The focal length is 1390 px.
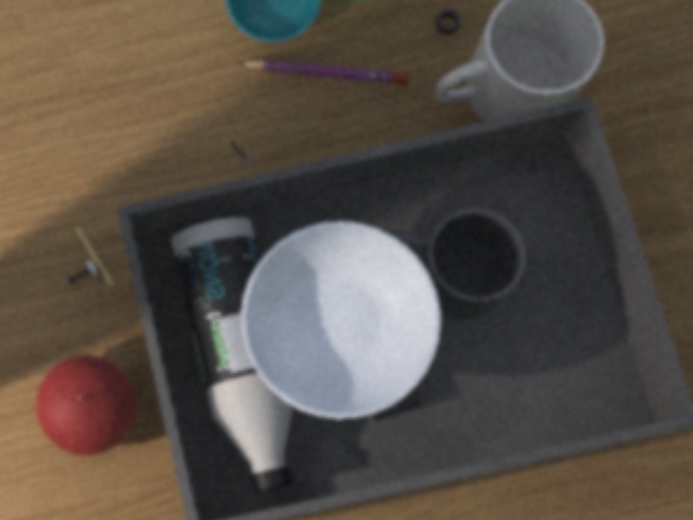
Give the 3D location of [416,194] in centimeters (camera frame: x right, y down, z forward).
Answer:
(5.6, -5.4, 117.3)

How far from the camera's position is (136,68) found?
3.882 feet

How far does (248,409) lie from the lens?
1.061m

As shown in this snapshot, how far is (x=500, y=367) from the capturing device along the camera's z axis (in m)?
1.146

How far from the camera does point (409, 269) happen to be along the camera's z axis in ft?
3.497

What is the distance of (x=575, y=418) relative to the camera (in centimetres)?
114.2

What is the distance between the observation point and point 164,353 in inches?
44.43

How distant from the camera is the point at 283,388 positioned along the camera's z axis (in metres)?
1.056

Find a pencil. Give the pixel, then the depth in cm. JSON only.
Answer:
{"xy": [330, 71], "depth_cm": 118.4}

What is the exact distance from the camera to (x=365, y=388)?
3.524ft

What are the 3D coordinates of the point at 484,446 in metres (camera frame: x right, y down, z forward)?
(0.106, 0.146, 1.131)

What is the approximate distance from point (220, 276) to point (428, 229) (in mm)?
189

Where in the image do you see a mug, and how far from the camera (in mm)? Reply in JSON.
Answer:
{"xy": [533, 52], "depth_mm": 1206}

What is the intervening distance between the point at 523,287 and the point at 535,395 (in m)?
0.087
